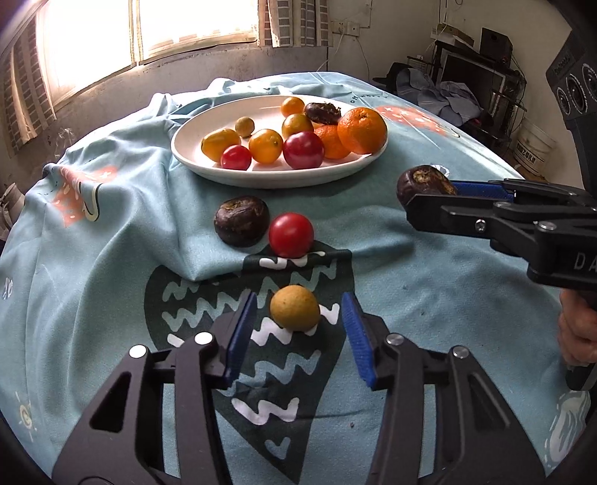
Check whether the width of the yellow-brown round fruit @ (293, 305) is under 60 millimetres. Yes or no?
Yes.
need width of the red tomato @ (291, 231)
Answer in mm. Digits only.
29
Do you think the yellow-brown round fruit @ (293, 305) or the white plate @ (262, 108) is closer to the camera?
yellow-brown round fruit
